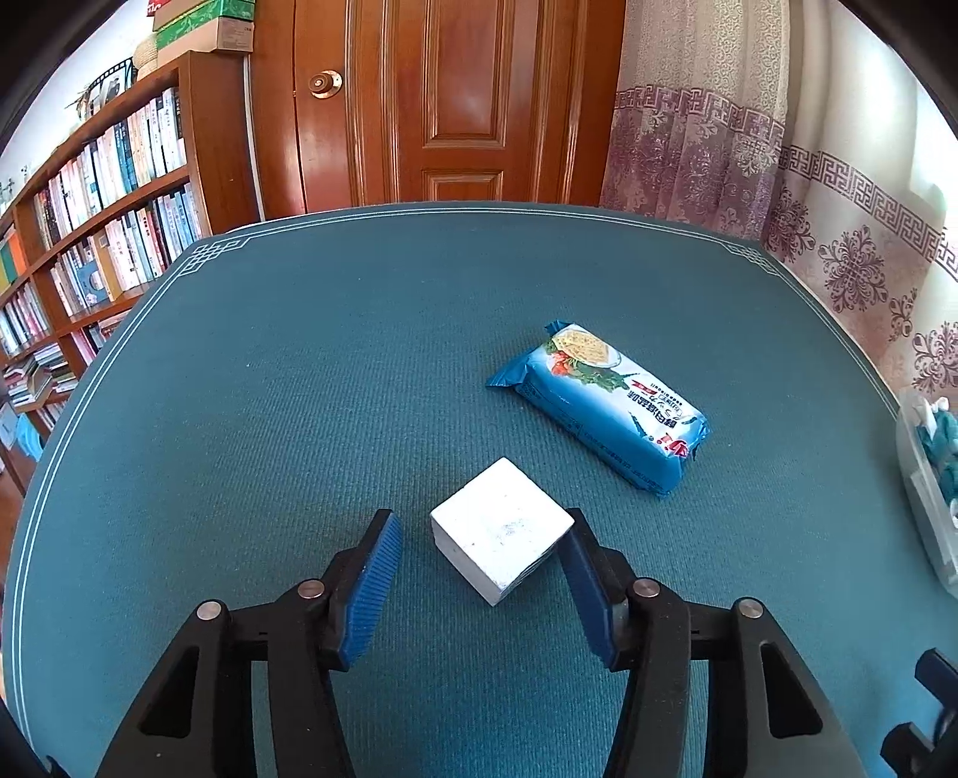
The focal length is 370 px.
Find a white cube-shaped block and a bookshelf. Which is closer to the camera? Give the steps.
White cube-shaped block: at (500, 525), depth ≈ 9.9 cm
Bookshelf: at (217, 174), depth ≈ 47.6 cm
Comparison: 9.9 < 47.6
Closer to the camera: white cube-shaped block
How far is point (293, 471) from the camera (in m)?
0.14
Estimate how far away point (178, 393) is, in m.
0.16
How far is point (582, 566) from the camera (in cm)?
8.8
